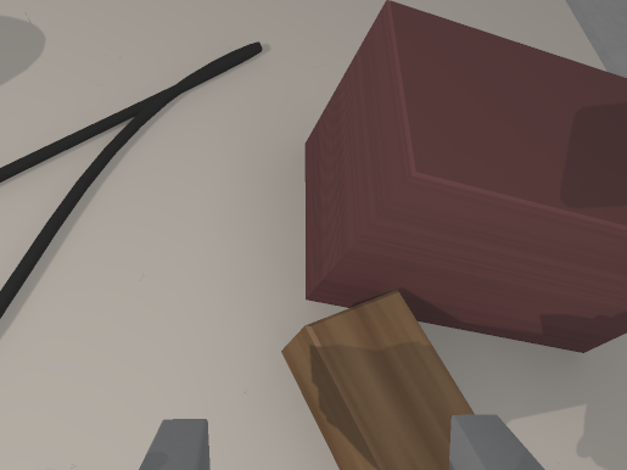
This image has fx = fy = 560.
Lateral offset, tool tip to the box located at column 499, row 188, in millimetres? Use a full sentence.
Compared with the fingertips, the box located at column 499, row 188 sits off to the side by 46 millimetres right.
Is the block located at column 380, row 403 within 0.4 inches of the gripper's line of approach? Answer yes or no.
No.
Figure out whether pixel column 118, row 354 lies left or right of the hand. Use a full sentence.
To bring the tool in line with pixel column 118, row 354, nudge it left.
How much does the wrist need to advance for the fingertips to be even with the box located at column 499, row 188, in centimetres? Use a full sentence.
Projected onto the approach axis, the distance from the fingertips to the box located at column 499, row 188 comes to 4.3 centimetres.
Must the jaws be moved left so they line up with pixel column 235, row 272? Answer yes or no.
Yes.
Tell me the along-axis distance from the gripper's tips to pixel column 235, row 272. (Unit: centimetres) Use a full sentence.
Depth-wise, along the approach, pixel column 235, row 272 lies in front of the fingers by 8.2 centimetres.
